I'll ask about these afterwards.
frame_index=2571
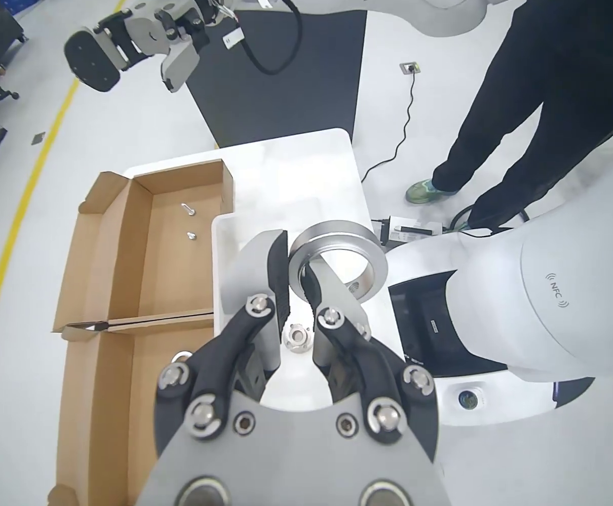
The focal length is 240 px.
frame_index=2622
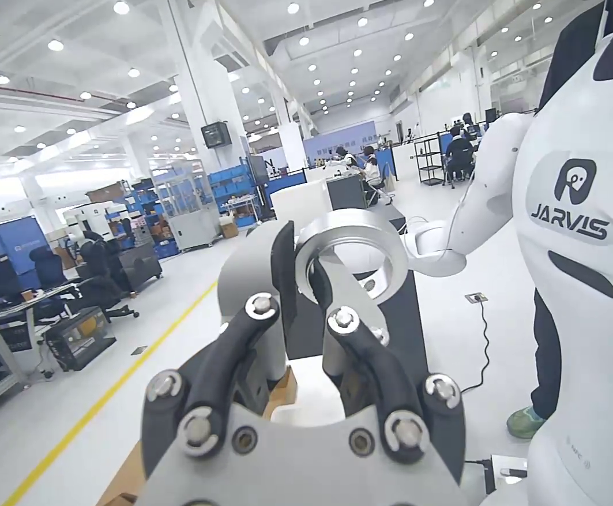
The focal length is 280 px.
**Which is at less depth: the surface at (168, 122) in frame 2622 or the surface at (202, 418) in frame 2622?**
the surface at (202, 418) in frame 2622

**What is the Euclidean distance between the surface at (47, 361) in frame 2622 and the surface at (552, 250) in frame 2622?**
Around 3.701 metres, point to point.

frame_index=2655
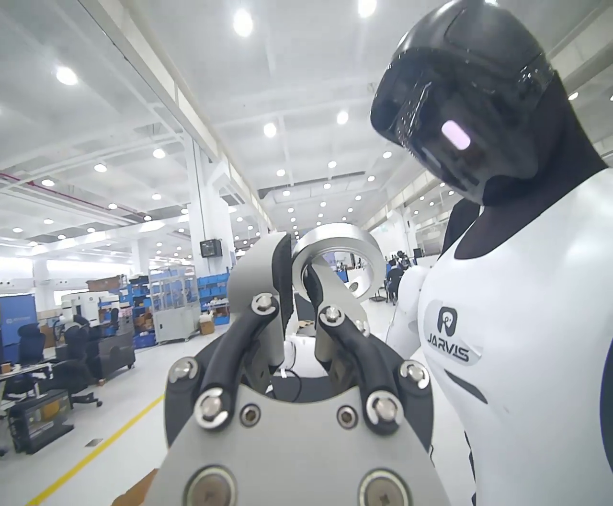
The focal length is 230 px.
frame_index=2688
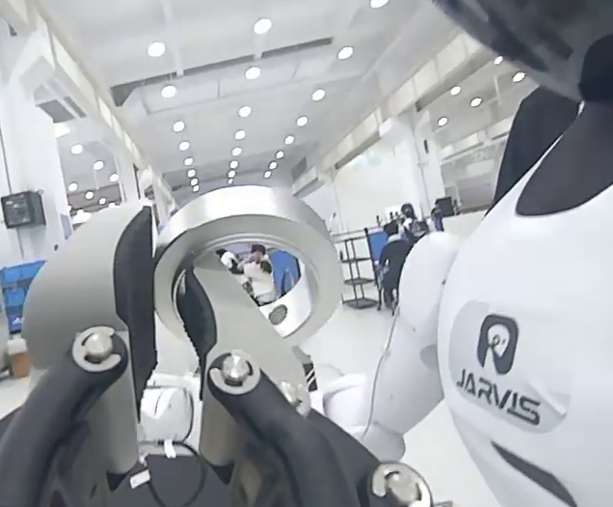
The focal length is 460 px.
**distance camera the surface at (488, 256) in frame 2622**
Looks like 2.620 metres.

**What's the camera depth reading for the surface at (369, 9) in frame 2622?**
That's 7.152 metres.

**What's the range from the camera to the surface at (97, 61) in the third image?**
3.837 metres.

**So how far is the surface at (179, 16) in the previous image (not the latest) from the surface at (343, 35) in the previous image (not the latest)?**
It comes to 3.110 metres.

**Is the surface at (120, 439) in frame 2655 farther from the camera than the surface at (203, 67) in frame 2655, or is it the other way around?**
The surface at (203, 67) in frame 2655, I'd say.

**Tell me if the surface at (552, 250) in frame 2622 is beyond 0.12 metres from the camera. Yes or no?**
Yes.

